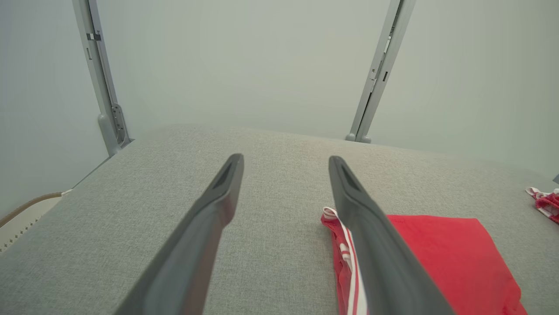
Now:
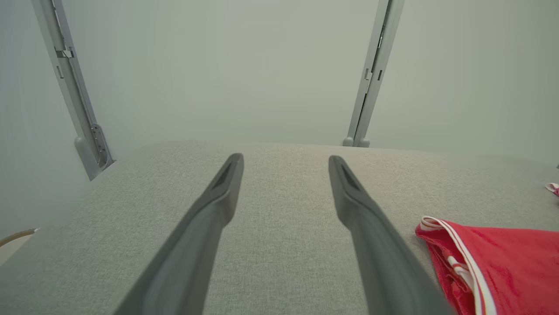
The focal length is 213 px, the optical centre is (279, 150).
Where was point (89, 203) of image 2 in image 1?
[120, 168]
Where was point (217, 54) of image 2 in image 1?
[233, 46]
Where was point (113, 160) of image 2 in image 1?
[130, 139]
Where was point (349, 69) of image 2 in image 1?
[356, 69]
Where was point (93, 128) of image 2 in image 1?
[114, 108]
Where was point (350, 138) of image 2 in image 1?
[352, 134]
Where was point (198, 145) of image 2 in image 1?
[211, 128]
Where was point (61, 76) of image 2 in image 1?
[89, 57]
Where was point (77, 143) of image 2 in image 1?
[99, 120]
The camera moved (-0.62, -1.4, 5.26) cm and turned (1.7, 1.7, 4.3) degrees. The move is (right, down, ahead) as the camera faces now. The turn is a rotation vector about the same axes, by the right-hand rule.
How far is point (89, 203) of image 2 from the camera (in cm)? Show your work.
Match in image 1: (120, 168)
Lens distortion: too large to triangulate
Depth by eye ≈ 29.5 cm
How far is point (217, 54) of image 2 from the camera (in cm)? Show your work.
Match in image 1: (233, 46)
Lens distortion: small
With the camera's turn undone = (233, 46) rotated by (-1.7, -1.7, -4.3) degrees = (220, 57)
Shift in x = 220 - 217 = 3 px, too small to triangulate
Depth by eye ≈ 70.1 cm
